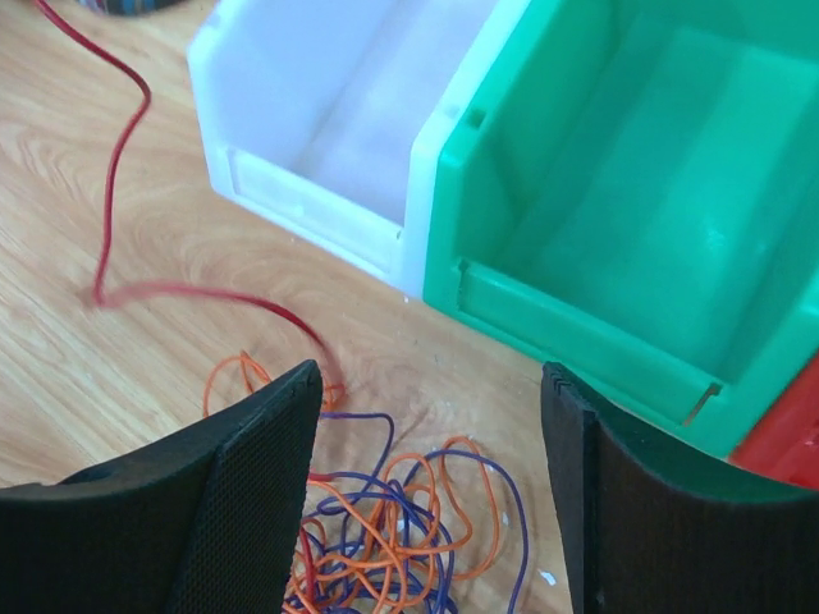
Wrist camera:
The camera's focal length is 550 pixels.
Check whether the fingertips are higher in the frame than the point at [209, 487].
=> Yes.
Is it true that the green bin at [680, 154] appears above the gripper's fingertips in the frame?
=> Yes.
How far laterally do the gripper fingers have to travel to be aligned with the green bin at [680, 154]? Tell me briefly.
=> Looks like 10.2 centimeters to the right.
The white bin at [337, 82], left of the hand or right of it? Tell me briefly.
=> left
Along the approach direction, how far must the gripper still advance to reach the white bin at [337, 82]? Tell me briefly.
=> Estimated 18.7 centimeters.
